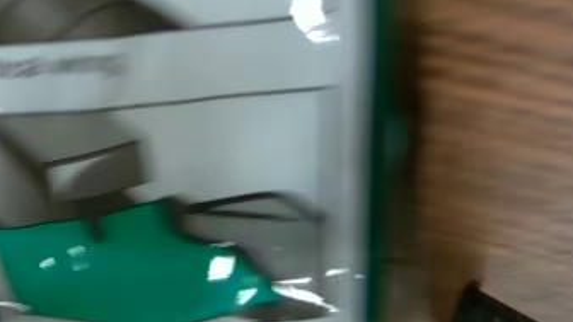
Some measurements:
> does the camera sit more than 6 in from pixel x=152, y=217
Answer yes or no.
No
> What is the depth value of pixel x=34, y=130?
2.7 in
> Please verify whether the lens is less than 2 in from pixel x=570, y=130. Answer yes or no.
No
